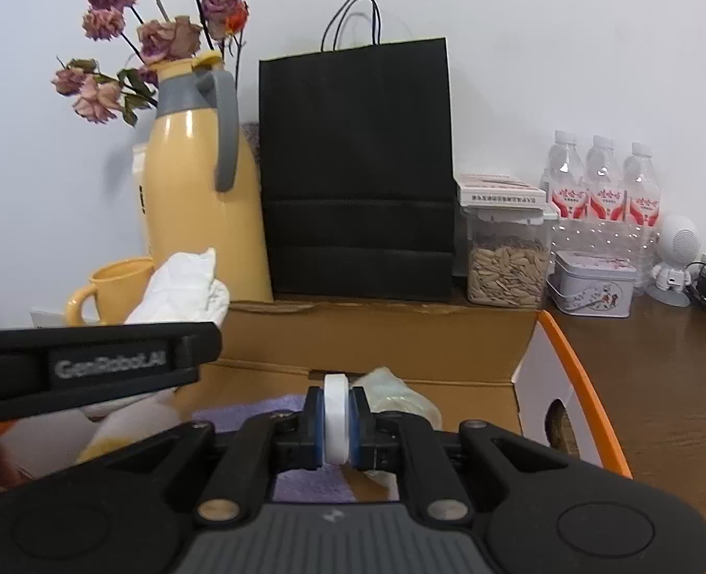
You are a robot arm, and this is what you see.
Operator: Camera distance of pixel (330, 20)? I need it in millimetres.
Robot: 498 millimetres
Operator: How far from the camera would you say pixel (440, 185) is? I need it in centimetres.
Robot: 44.3 centimetres
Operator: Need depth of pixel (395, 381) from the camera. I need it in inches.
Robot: 8.8 inches
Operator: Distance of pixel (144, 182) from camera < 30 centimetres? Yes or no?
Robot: no
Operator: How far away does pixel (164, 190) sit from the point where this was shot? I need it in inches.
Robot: 14.7 inches
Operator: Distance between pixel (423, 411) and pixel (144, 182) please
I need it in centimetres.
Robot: 38.3 centimetres
